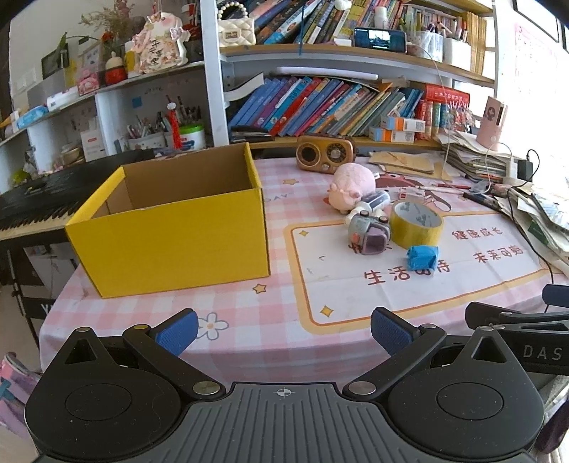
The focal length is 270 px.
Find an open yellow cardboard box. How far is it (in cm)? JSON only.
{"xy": [171, 235], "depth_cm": 26.8}
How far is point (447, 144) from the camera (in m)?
0.63
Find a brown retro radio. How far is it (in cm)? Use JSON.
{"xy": [325, 153], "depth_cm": 58.1}
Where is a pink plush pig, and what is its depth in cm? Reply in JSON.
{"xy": [350, 187], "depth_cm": 41.6}
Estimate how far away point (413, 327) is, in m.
0.10
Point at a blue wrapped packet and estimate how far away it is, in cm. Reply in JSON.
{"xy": [423, 257], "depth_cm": 31.5}
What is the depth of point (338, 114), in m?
0.75
